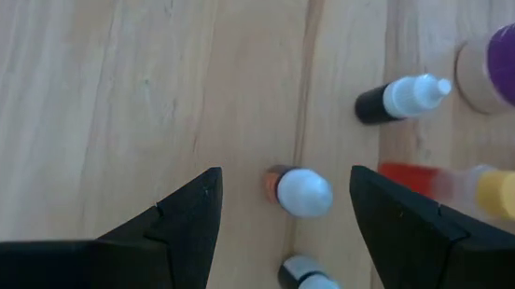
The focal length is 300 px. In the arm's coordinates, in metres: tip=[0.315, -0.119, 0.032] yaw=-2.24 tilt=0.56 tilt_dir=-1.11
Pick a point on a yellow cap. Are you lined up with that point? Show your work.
Yellow cap: pixel (479, 189)
Going straight down, the gripper lands at: (271, 175)
Offset right in the image ≈ 0.063 m
Offset up in the image ≈ -0.005 m
Image right, in the arm's axes = (cos(yaw), sin(yaw)) = (cos(-2.24), sin(-2.24)) = (-0.620, -0.784)
Image up, in the arm's axes = (-sin(yaw), cos(yaw)) = (0.784, -0.620)
Move = offset right × image right + offset up × image up = 0.063 × (-0.620, -0.784) + (-0.005) × (0.784, -0.620) = (-0.043, -0.046) m
Target = tip + move = (0.315, -0.119) + (-0.043, -0.046) = (0.272, -0.165) m
Distance to move = √((-0.043)² + (-0.046)²) = 0.063 m
Lined up (within 0.02 m)? 0.063 ≥ 0.02, so no
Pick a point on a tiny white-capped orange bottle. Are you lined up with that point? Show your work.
Tiny white-capped orange bottle: pixel (301, 192)
Going straight down, the gripper lands at: (271, 175)
Offset right in the image ≈ 0.005 m
Offset up in the image ≈ -0.006 m
Image right, in the arm's axes = (cos(yaw), sin(yaw)) = (cos(-2.24), sin(-2.24)) = (-0.620, -0.784)
Image up, in the arm's axes = (-sin(yaw), cos(yaw)) = (0.784, -0.620)
Move = offset right × image right + offset up × image up = 0.005 × (-0.620, -0.784) + (-0.006) × (0.784, -0.620) = (-0.008, 0.000) m
Target = tip + move = (0.315, -0.119) + (-0.008, 0.000) = (0.307, -0.119) m
Distance to move = √((-0.008)² + 0.000²) = 0.008 m
Lined up (within 0.02 m)? 0.008 < 0.02, so yes
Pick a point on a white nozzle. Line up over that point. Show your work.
White nozzle: pixel (402, 101)
Going straight down, the gripper lands at: (271, 175)
Offset right in the image ≈ 0.053 m
Offset up in the image ≈ 0.031 m
Image right, in the arm's axes = (cos(yaw), sin(yaw)) = (cos(-2.24), sin(-2.24)) = (-0.620, -0.784)
Image up, in the arm's axes = (-sin(yaw), cos(yaw)) = (0.784, -0.620)
Move = offset right × image right + offset up × image up = 0.053 × (-0.620, -0.784) + 0.031 × (0.784, -0.620) = (-0.009, -0.061) m
Target = tip + move = (0.315, -0.119) + (-0.009, -0.061) = (0.306, -0.180) m
Distance to move = √((-0.009)² + (-0.061)²) = 0.062 m
Lined up already (within 0.02 m)? 0.062 ≥ 0.02, so no
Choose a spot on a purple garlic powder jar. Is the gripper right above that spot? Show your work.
Purple garlic powder jar: pixel (507, 71)
Going straight down, the gripper lands at: (271, 175)
Offset right in the image ≈ 0.117 m
Offset up in the image ≈ 0.049 m
Image right, in the arm's axes = (cos(yaw), sin(yaw)) = (cos(-2.24), sin(-2.24)) = (-0.620, -0.784)
Image up, in the arm's axes = (-sin(yaw), cos(yaw)) = (0.784, -0.620)
Move = offset right × image right + offset up × image up = 0.117 × (-0.620, -0.784) + 0.049 × (0.784, -0.620) = (-0.034, -0.122) m
Target = tip + move = (0.315, -0.119) + (-0.034, -0.122) = (0.281, -0.241) m
Distance to move = √((-0.034)² + (-0.122)²) = 0.127 m
Lined up (within 0.02 m)? 0.127 ≥ 0.02, so no
